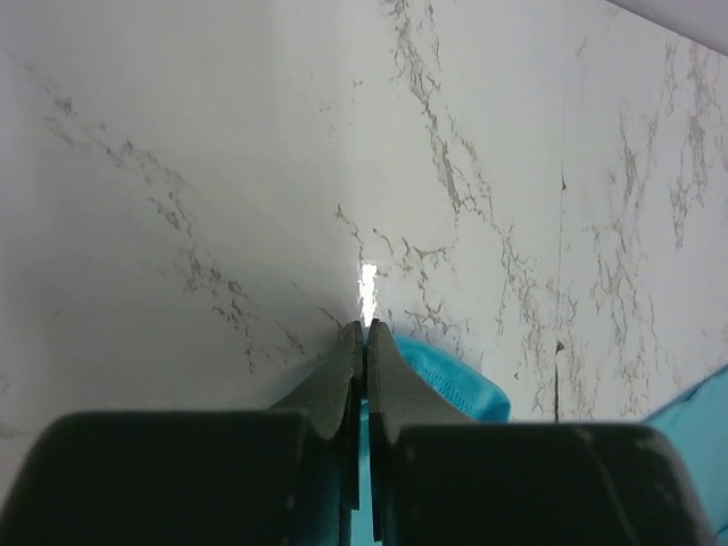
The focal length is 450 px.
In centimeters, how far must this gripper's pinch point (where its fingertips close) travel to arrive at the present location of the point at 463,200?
6.7

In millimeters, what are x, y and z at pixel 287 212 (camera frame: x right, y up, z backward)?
(-24, 18, -131)

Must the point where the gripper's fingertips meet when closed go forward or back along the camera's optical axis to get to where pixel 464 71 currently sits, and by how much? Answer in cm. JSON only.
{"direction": "forward", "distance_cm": 1.9}

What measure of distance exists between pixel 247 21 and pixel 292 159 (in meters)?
0.04

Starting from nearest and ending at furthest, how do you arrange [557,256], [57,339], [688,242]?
[57,339], [557,256], [688,242]

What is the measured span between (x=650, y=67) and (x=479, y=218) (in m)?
0.17

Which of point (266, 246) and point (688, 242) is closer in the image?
point (266, 246)

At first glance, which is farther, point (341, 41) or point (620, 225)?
point (620, 225)

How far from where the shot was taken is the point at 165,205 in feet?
0.36

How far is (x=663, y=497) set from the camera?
30mm

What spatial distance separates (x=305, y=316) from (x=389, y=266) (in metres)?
0.04

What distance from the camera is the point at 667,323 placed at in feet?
1.03

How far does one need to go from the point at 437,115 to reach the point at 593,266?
0.450 ft

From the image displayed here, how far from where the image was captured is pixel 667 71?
26.8cm

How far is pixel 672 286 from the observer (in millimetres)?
313

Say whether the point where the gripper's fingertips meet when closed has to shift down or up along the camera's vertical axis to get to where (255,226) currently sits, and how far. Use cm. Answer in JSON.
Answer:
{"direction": "up", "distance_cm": 3.2}

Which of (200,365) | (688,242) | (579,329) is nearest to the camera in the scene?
(200,365)

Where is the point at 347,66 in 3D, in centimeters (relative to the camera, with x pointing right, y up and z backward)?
(-0.7, 6.5, -13.8)

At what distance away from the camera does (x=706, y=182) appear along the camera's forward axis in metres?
0.33

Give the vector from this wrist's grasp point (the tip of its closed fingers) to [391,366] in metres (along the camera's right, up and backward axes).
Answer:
(0.006, -0.002, 0.049)

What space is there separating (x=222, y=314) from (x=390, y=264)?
6.1 centimetres

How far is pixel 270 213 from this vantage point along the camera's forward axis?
5.06 inches

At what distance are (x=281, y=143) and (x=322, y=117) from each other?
1.6 cm

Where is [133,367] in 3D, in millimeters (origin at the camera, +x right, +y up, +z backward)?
(-60, -23, -111)

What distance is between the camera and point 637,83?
0.25 metres

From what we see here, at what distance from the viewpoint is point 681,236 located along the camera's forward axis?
0.31 m
